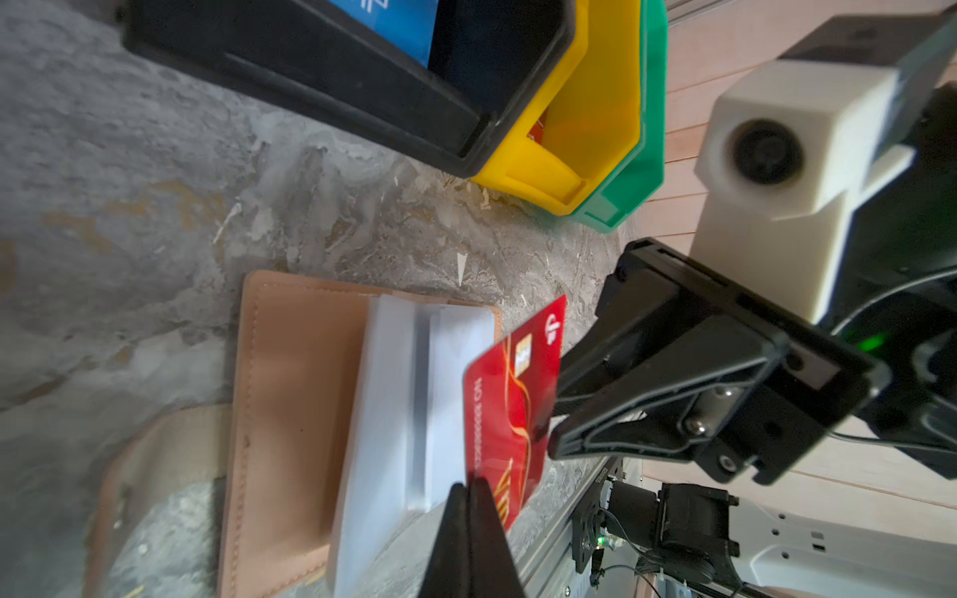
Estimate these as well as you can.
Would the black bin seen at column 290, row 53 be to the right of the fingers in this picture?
no
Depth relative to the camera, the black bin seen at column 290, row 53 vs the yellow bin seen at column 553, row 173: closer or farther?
closer
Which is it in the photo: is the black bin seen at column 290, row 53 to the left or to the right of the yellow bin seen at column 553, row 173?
left
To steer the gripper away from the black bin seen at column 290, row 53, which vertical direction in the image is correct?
down
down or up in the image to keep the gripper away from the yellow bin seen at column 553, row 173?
down
